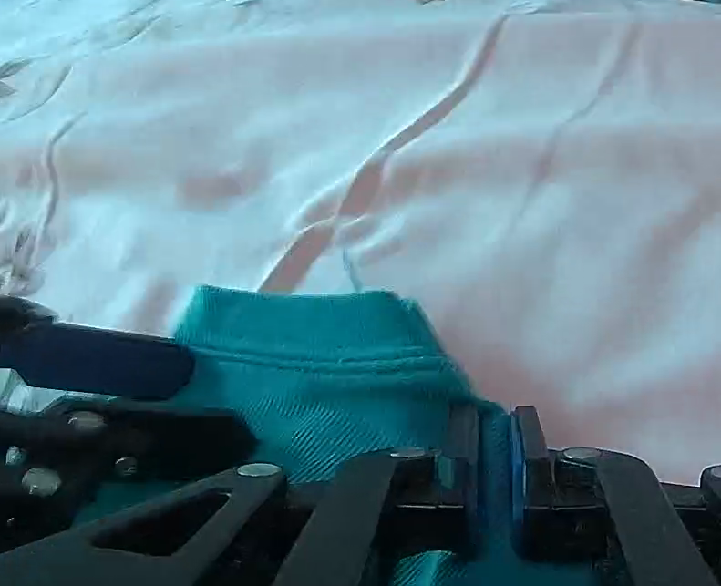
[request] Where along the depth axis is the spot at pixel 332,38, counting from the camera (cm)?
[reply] 31.2 centimeters
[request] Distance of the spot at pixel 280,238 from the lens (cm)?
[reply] 22.4 centimeters
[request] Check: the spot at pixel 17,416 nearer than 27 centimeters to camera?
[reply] yes
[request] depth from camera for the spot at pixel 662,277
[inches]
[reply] 6.9 inches
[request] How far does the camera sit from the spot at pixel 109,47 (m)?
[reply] 0.374 meters
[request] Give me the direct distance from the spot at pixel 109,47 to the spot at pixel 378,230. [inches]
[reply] 10.2 inches
